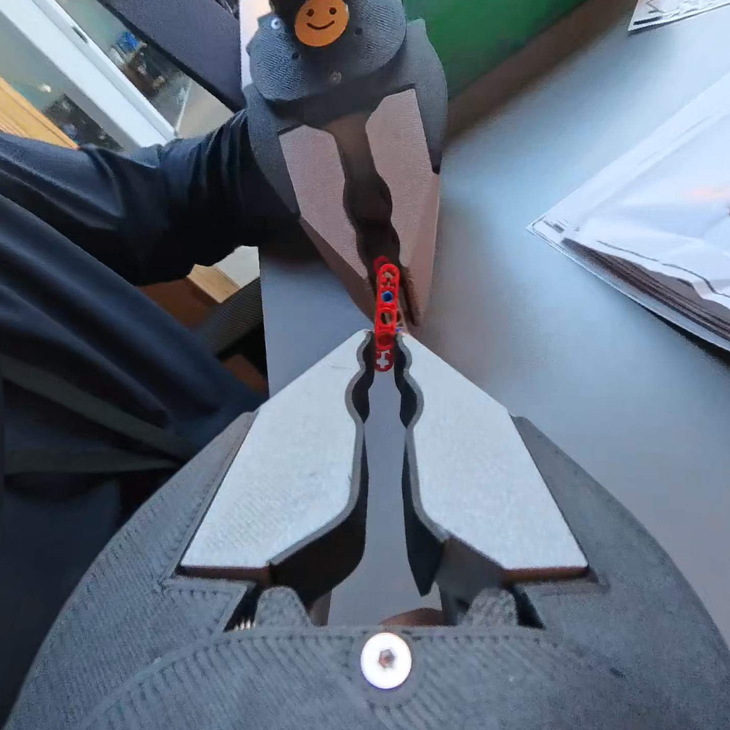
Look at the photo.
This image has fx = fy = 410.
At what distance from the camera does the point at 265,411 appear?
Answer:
About 98 mm
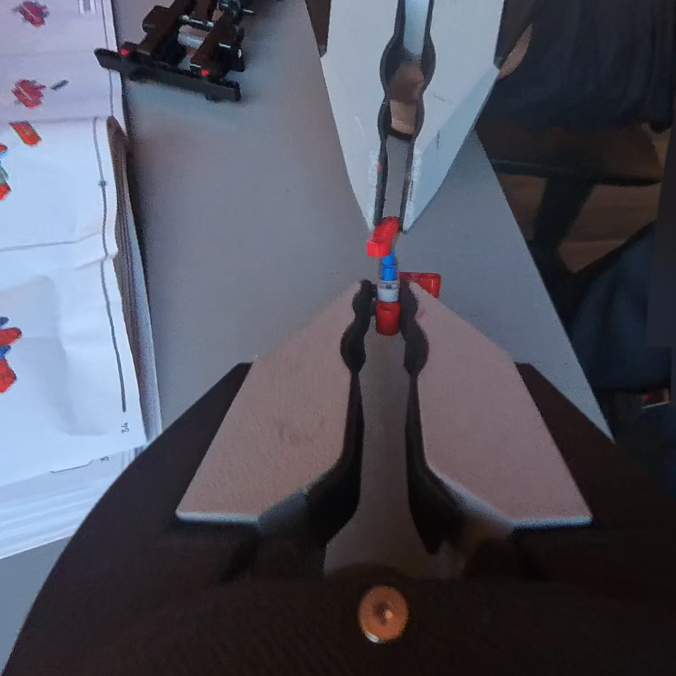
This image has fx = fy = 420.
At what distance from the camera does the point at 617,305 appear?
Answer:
About 245 mm
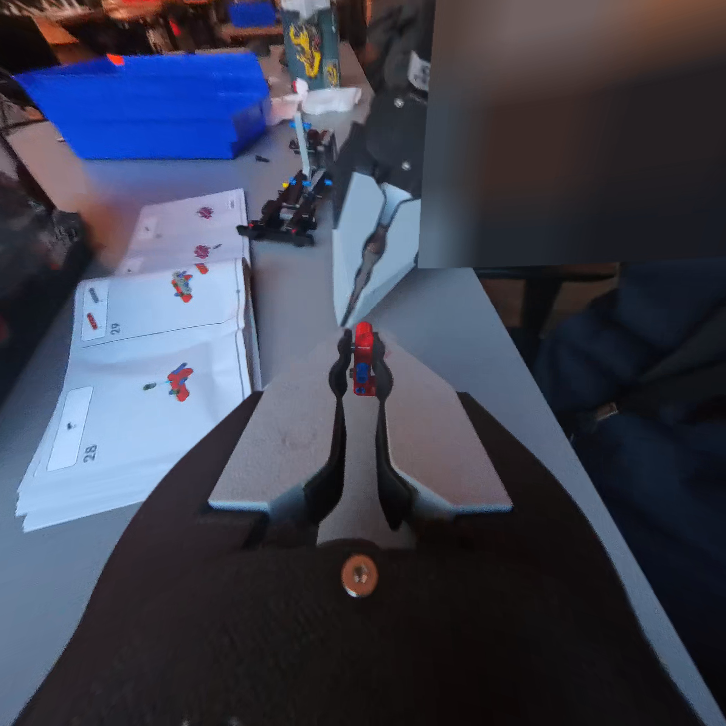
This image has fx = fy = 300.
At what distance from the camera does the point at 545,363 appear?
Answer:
About 295 mm
